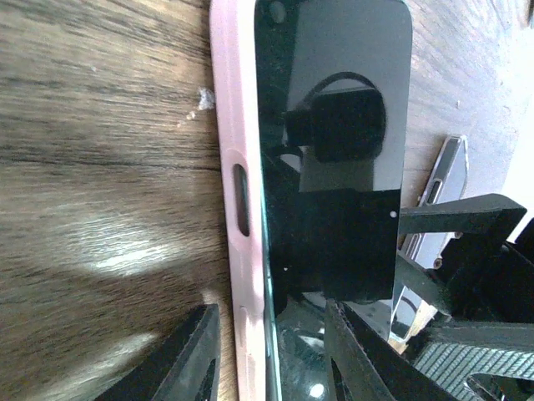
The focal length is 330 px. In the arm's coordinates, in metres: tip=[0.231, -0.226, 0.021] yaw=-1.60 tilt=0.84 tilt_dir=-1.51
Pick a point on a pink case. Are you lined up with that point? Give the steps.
Pink case: pixel (230, 16)
Where the gripper would land if lowered vertically: (272, 322)
Error right in the image ≈ -0.002 m
Error up in the image ≈ 0.079 m
Image right, in the arm's axes = (cos(yaw), sin(yaw)) = (cos(-1.60), sin(-1.60)) = (-0.029, -1.000)
Image up, in the arm's axes = (-sin(yaw), cos(yaw)) = (1.000, -0.029)
Move = error right · image right + error up · image up = -0.002 · (-0.029, -1.000) + 0.079 · (1.000, -0.029) = (0.079, 0.000) m
New position = tip + move = (0.231, -0.226) + (0.079, 0.000) = (0.310, -0.226) m
Distance to move = √(0.079² + 0.000²) = 0.079 m
Lined up (within 0.02 m)? 0.079 ≥ 0.02, so no
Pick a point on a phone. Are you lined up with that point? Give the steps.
Phone: pixel (312, 73)
Where the gripper would land if lowered vertically: (272, 322)
Error right in the image ≈ 0.014 m
Error up in the image ≈ 0.067 m
Image right, in the arm's axes = (cos(yaw), sin(yaw)) = (cos(-1.60), sin(-1.60)) = (-0.029, -1.000)
Image up, in the arm's axes = (-sin(yaw), cos(yaw)) = (1.000, -0.029)
Move = error right · image right + error up · image up = 0.014 · (-0.029, -1.000) + 0.067 · (1.000, -0.029) = (0.067, -0.016) m
New position = tip + move = (0.231, -0.226) + (0.067, -0.016) = (0.298, -0.242) m
Distance to move = √(0.067² + (-0.016)²) = 0.069 m
Lined up (within 0.02 m)? 0.069 ≥ 0.02, so no
